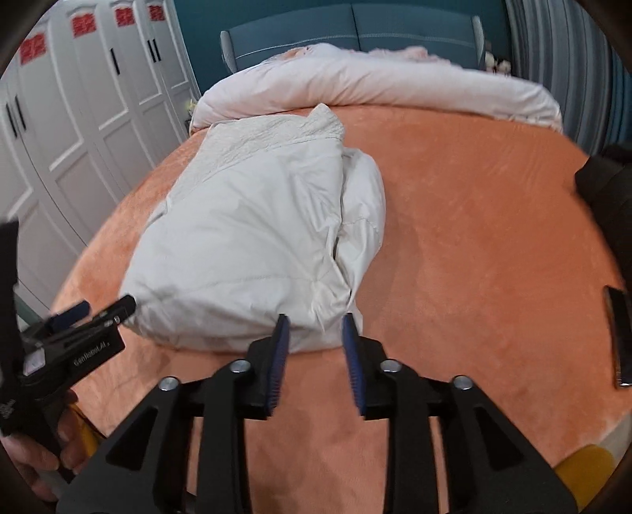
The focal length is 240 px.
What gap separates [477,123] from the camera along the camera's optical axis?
1.889ft

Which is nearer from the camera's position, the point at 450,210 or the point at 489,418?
the point at 489,418

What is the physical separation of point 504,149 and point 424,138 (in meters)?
0.239

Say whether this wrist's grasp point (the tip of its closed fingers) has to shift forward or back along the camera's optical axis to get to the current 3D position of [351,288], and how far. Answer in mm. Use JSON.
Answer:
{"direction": "forward", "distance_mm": 62}

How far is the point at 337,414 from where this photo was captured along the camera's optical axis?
18.5cm

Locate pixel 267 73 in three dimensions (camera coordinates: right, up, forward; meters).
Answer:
(-0.197, 0.755, 0.770)

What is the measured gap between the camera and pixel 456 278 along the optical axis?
25.3cm

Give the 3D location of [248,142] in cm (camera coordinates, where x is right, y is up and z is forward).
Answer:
(-8.6, 14.8, 27.9)

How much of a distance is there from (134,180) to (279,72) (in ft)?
3.493

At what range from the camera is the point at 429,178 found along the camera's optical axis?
0.391 meters

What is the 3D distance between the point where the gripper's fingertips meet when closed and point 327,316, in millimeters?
59

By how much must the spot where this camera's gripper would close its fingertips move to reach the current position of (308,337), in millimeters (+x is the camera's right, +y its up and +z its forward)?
(-7, -31, 69)

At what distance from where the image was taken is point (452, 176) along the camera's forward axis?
389mm

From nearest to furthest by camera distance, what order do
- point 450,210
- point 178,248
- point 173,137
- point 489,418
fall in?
1. point 489,418
2. point 178,248
3. point 450,210
4. point 173,137

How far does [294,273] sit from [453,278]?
19.0 cm

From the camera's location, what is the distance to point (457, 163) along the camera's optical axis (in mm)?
416

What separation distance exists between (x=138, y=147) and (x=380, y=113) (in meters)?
1.411

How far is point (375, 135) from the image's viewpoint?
1.806ft

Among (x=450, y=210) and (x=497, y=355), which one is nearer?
(x=497, y=355)

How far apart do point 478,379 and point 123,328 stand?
1.533 ft

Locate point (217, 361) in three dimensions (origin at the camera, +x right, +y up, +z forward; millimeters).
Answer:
(-106, -113, 233)

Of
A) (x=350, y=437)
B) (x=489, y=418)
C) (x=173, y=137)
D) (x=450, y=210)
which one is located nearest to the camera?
(x=489, y=418)

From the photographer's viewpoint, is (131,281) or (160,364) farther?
(160,364)

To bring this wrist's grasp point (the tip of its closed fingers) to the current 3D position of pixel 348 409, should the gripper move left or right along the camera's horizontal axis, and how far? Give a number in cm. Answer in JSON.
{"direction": "right", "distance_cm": 2.9}

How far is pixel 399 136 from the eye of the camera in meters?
0.529

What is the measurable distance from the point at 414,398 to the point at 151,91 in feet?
6.364

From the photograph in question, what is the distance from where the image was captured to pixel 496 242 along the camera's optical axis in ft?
0.894
